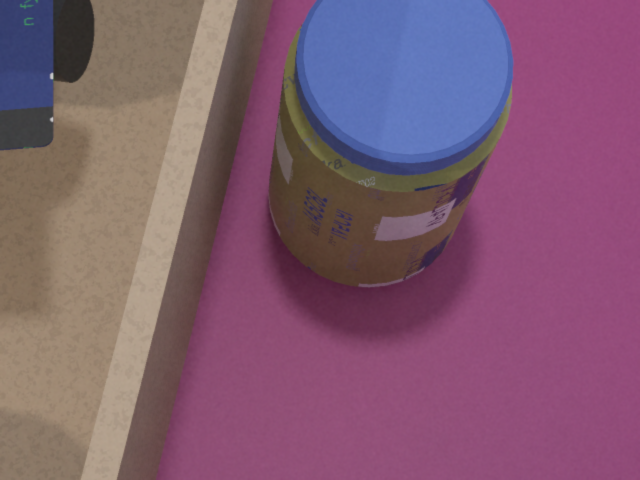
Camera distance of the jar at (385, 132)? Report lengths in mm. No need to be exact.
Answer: 510
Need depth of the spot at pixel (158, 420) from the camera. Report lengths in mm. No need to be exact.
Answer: 548
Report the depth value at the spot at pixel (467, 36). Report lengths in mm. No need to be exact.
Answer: 521
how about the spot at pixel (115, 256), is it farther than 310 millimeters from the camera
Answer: Yes.
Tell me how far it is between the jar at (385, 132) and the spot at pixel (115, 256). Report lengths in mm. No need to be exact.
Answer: 154
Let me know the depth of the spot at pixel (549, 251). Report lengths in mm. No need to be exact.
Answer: 643
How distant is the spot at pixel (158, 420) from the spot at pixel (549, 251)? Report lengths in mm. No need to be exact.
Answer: 175
